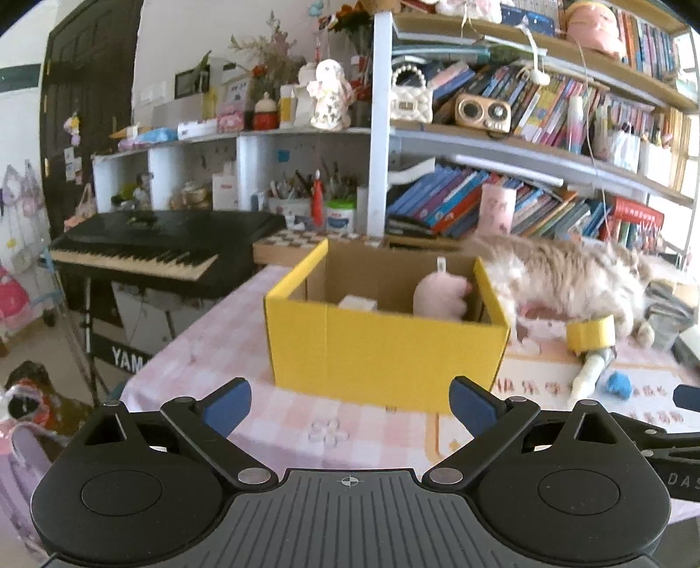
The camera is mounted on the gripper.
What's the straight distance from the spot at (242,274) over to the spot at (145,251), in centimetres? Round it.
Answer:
32
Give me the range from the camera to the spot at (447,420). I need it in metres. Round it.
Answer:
0.32
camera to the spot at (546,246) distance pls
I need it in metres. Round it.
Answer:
0.57
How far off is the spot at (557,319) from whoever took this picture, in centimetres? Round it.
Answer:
53
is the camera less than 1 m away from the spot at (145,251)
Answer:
Yes.
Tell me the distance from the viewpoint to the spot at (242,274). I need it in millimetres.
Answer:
663
